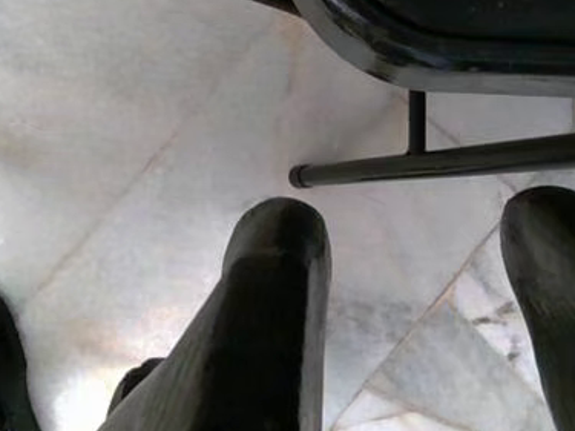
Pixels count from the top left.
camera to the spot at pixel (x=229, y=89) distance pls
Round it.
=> 63 centimetres
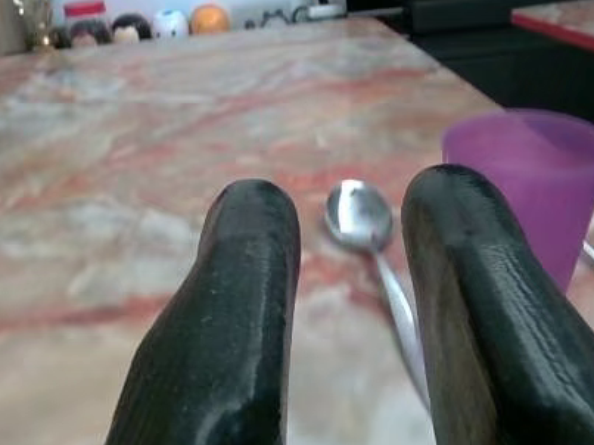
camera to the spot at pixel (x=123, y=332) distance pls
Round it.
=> 31 centimetres
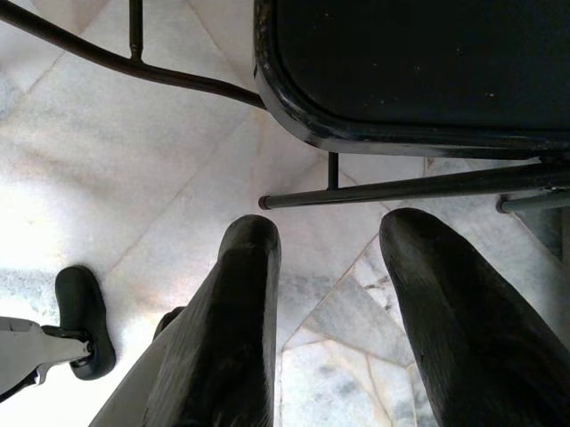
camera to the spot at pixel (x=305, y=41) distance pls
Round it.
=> 22 centimetres
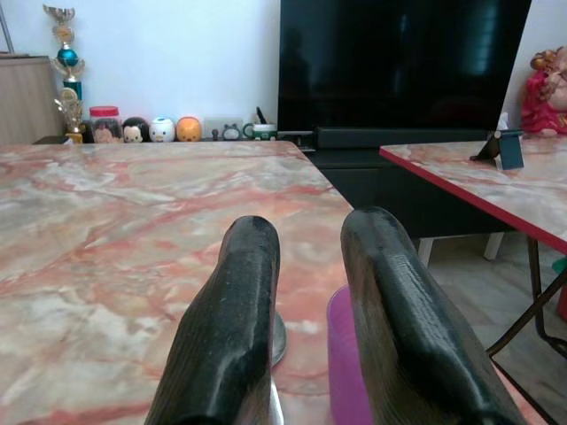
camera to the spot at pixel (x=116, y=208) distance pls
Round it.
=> 51 centimetres
